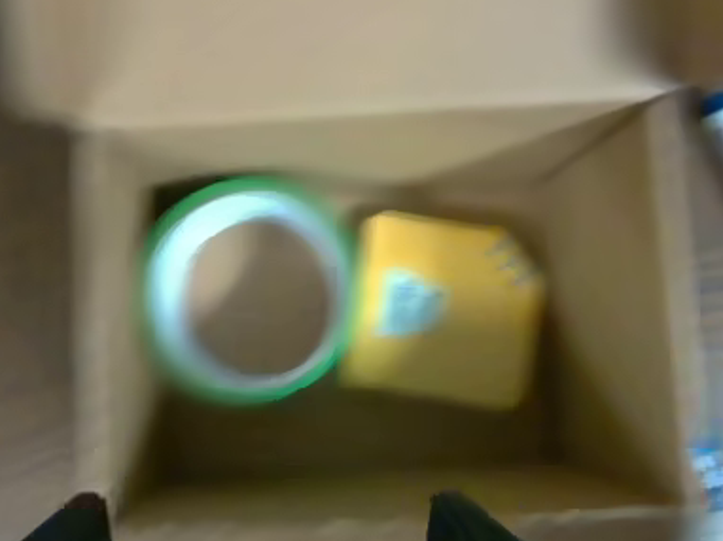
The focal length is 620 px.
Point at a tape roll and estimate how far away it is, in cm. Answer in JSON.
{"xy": [248, 199], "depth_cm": 26.1}
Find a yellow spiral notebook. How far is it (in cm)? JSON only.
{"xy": [451, 294], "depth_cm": 27.7}
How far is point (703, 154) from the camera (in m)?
0.294
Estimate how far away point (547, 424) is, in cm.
28.3
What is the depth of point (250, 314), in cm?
29.3
